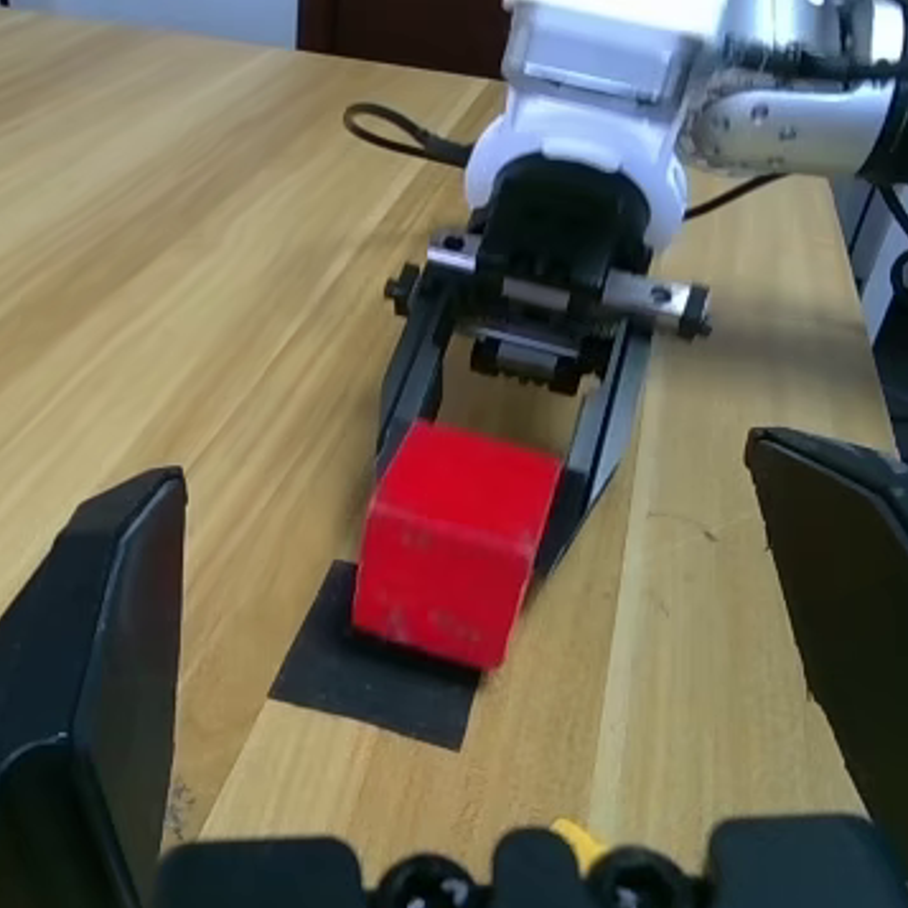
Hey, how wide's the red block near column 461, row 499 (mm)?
Around 40 millimetres.
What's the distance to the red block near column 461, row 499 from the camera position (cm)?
Around 24.7 centimetres.
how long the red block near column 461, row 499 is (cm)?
Around 5.8 centimetres.
